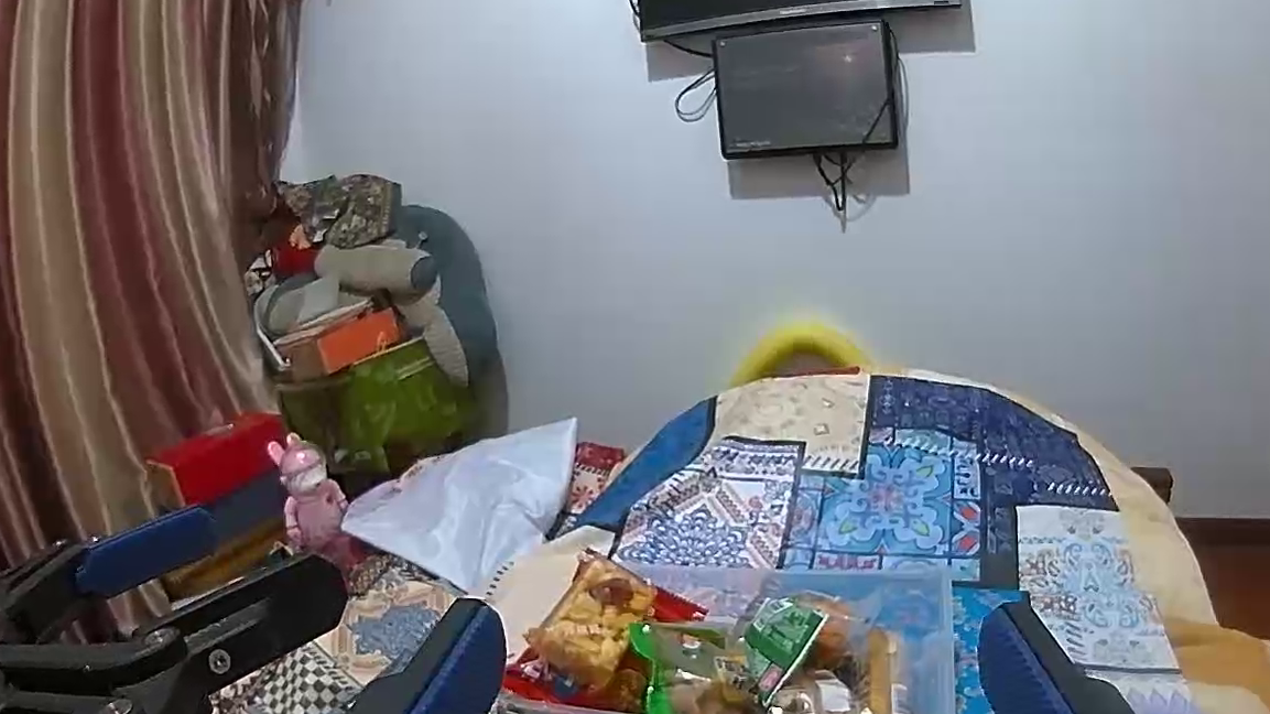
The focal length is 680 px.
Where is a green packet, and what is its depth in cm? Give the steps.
Location: (785, 627)
Edges: (752, 679), (798, 602)
Apparent size = √((798 - 752)² + (679 - 602)²) = 90 px
True size ≈ 5.0 cm
Distance = focal length × true size / apparent size = 680 × 5.0 / 90 = 37.8 cm
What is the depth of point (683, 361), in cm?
172.4
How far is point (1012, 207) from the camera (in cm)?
133.8
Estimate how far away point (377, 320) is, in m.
1.569
